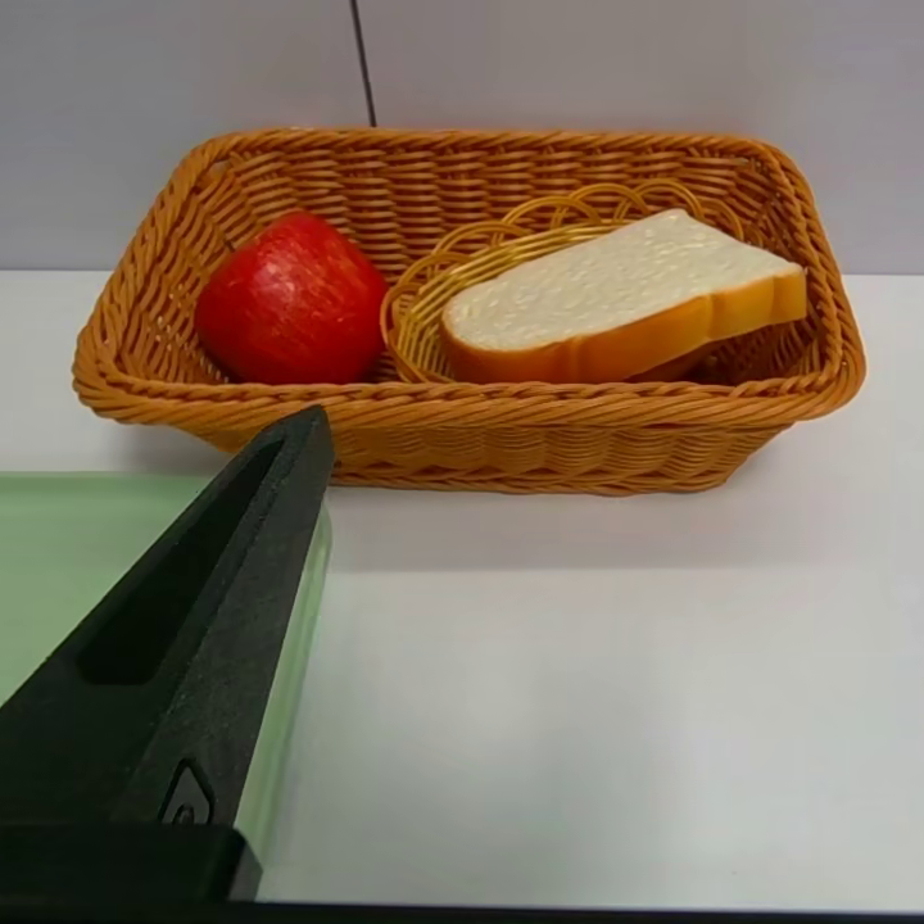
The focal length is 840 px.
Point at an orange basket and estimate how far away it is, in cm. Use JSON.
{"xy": [517, 436], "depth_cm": 32.7}
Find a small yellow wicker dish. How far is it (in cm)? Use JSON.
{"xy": [465, 270], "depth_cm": 39.0}
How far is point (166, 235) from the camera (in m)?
0.359
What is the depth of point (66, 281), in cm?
48.5
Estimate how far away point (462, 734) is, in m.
0.306
